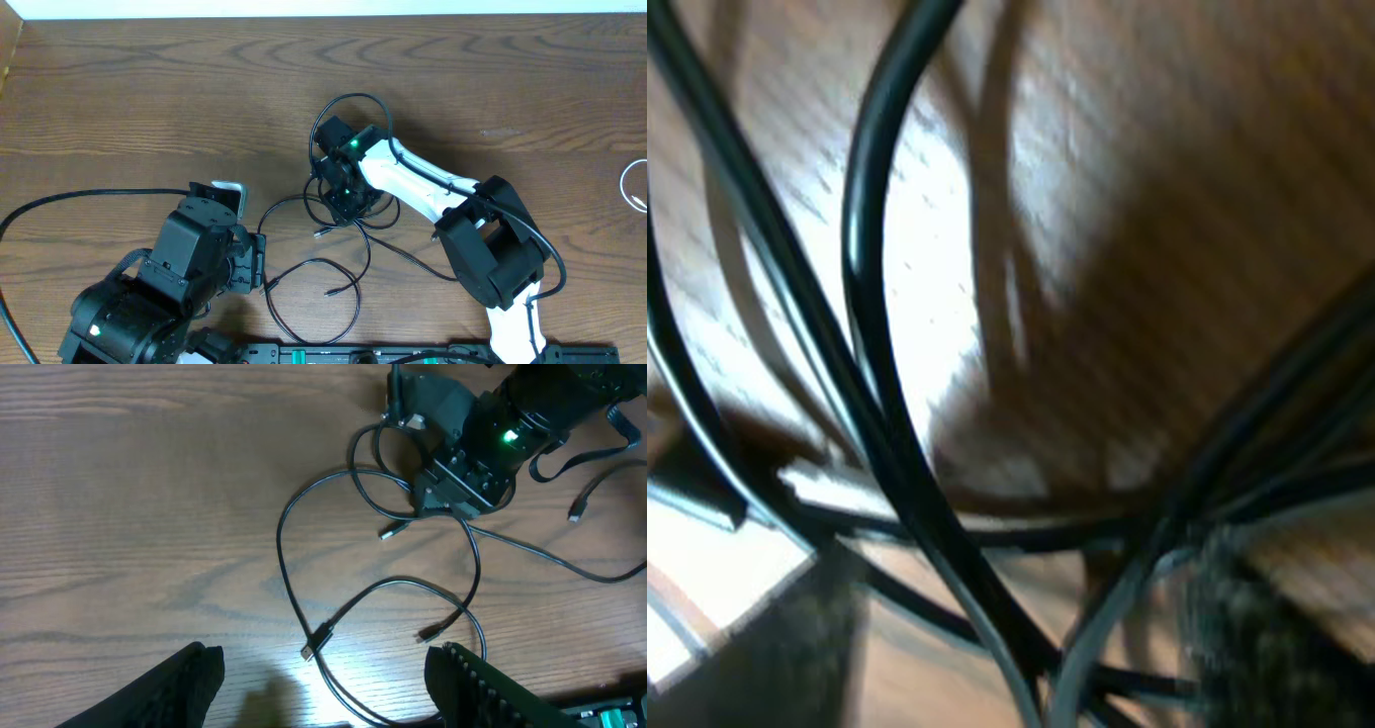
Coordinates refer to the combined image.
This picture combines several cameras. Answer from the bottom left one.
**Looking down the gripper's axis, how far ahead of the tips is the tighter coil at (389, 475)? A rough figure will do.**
30 centimetres

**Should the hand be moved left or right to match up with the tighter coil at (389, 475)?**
right

